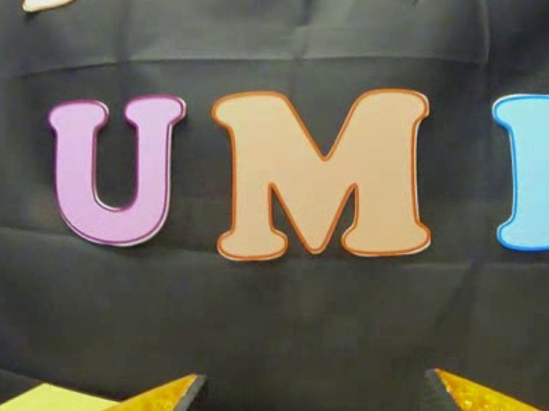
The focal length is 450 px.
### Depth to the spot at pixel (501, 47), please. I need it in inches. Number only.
25.8

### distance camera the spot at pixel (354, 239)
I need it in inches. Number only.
27.4

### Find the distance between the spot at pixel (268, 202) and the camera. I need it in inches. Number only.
28.3

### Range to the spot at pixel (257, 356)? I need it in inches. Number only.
28.2

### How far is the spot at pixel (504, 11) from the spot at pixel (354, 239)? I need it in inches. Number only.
20.7

